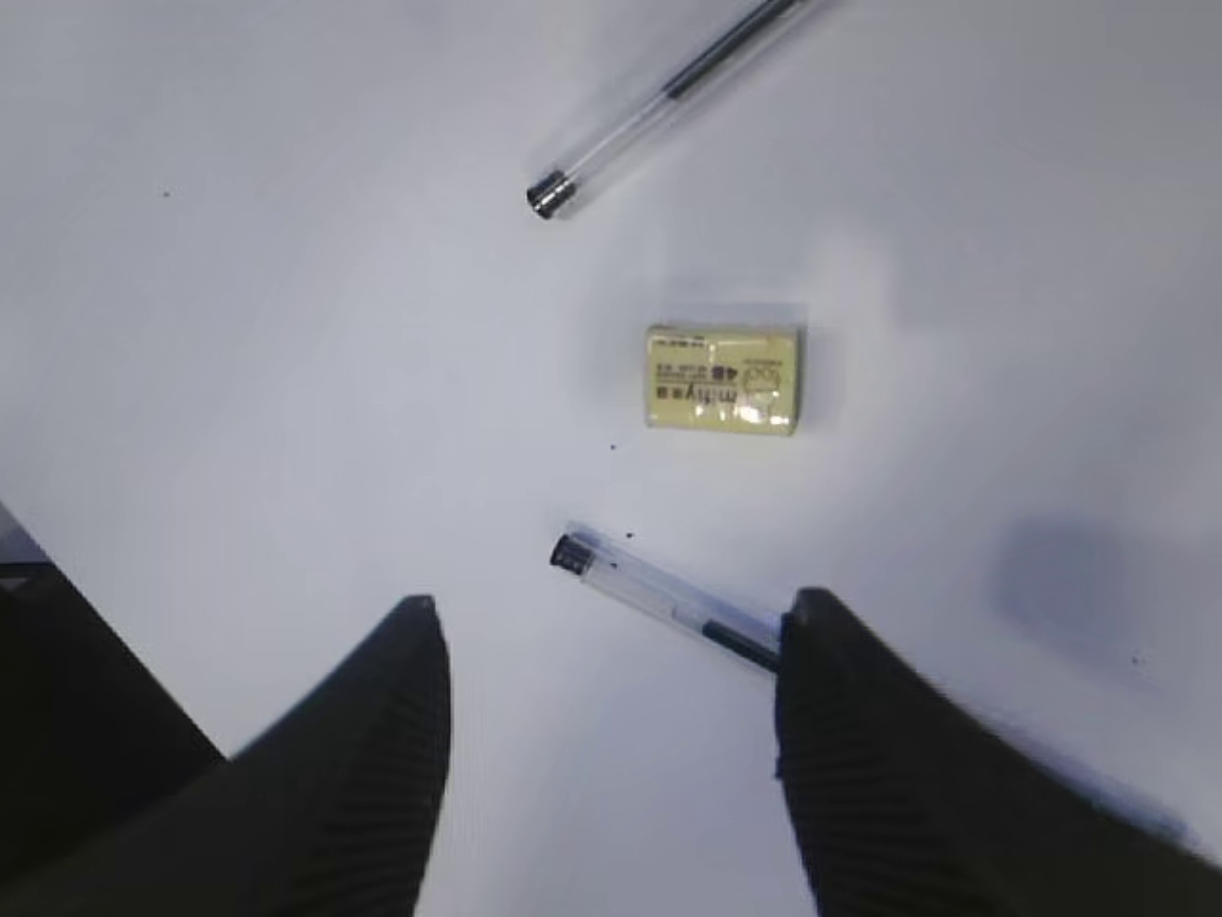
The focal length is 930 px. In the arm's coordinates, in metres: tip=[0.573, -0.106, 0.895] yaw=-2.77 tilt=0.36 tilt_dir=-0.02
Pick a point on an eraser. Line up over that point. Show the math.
Eraser: at (722, 377)
Where the gripper would land: (728, 433)
Gap right in the image ≈ -0.002 m
Gap up in the image ≈ 0.011 m
Image right, in the arm's axes = (cos(yaw), sin(yaw)) = (cos(-2.77), sin(-2.77)) = (-0.932, -0.363)
Image up, in the arm's axes = (-sin(yaw), cos(yaw)) = (0.363, -0.932)
Move = gap right × image right + gap up × image up = -0.002 × (-0.932, -0.363) + 0.011 × (0.363, -0.932) = (0.006, -0.010) m
Goal = tip + move = (0.573, -0.106) + (0.006, -0.010) = (0.579, -0.116) m
Length of the move = √(0.006² + (-0.010)²) = 0.012 m
Lined up already (within 0.02 m)? 0.012 < 0.02, so yes
